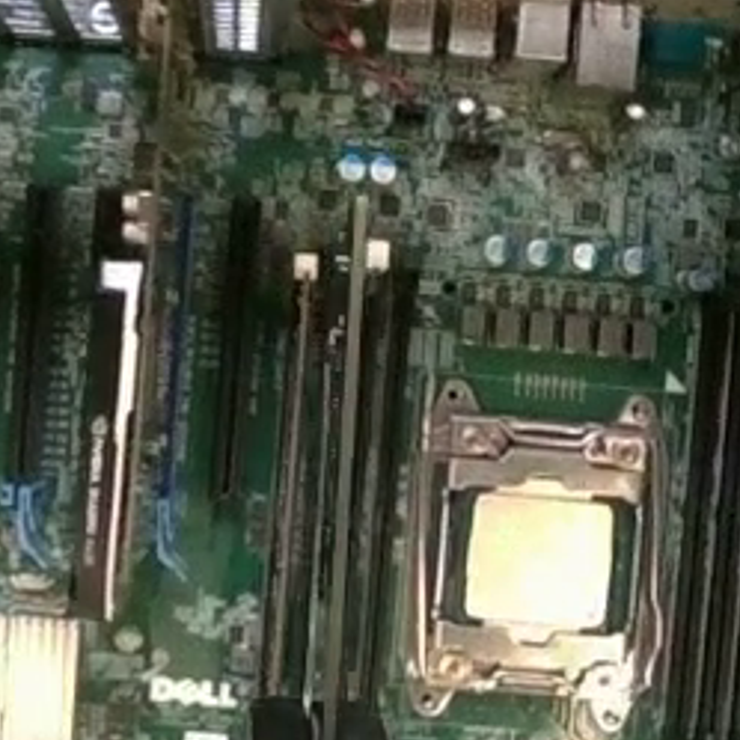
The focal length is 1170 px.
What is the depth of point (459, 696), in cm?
35.6
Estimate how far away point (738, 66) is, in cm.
34.9
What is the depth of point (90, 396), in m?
0.288
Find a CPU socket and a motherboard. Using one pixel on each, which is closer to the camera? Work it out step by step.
CPU socket: at (536, 512), depth ≈ 34.9 cm
Motherboard: at (132, 405), depth ≈ 28.6 cm
Comparison: 28.6 < 34.9
Closer to the camera: motherboard
